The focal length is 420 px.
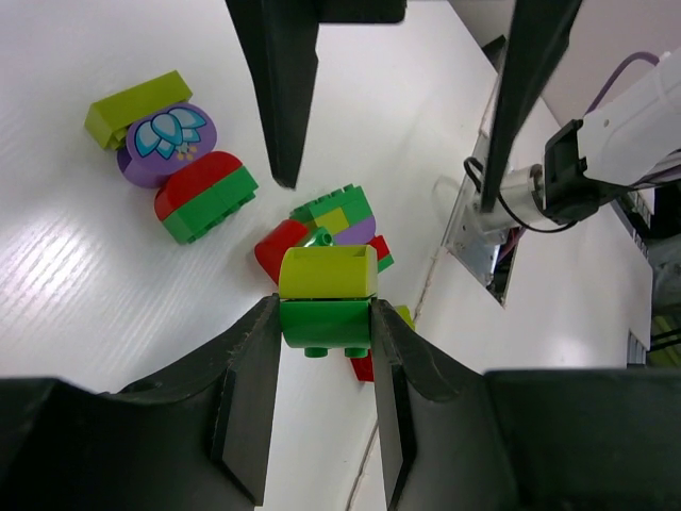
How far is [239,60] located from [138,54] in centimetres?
8.2

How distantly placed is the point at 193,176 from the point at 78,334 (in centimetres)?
11.9

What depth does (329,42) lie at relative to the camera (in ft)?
1.378

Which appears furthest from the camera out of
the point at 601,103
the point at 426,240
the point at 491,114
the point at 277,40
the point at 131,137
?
the point at 601,103

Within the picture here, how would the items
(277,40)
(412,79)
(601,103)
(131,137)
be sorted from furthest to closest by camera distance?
(601,103) → (412,79) → (131,137) → (277,40)

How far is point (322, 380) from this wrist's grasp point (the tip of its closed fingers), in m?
0.214

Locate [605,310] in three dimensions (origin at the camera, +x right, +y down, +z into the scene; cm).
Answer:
(46.1, 9.6, 72.9)

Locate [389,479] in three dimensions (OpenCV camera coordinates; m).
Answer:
(0.010, 0.049, 0.091)

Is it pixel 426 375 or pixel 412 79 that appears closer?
pixel 426 375

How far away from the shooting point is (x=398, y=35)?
49.4 cm

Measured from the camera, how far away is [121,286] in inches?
10.43

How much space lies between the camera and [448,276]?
468 millimetres

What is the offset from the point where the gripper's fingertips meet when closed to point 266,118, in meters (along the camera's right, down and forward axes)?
(-0.022, -0.068, 0.002)

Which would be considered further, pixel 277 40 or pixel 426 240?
pixel 426 240

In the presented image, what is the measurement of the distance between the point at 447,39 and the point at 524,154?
0.666 ft

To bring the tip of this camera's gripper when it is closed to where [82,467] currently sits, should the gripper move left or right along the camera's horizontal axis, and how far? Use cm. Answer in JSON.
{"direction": "left", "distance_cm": 2.0}

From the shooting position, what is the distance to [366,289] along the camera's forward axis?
0.143 m

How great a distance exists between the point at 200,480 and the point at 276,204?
0.962ft

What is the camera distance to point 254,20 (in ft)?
0.444

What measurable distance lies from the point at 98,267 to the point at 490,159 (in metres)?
0.239

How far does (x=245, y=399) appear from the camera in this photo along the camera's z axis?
3.61 inches

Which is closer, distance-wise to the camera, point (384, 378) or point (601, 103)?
point (384, 378)

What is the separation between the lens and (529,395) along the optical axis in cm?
3.3

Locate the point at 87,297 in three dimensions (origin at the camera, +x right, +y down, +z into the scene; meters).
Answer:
(-0.157, 0.025, 0.252)

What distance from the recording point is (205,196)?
27.8cm

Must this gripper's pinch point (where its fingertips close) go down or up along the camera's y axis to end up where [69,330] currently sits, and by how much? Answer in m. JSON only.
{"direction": "down", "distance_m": 0.025}

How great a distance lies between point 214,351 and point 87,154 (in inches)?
9.26
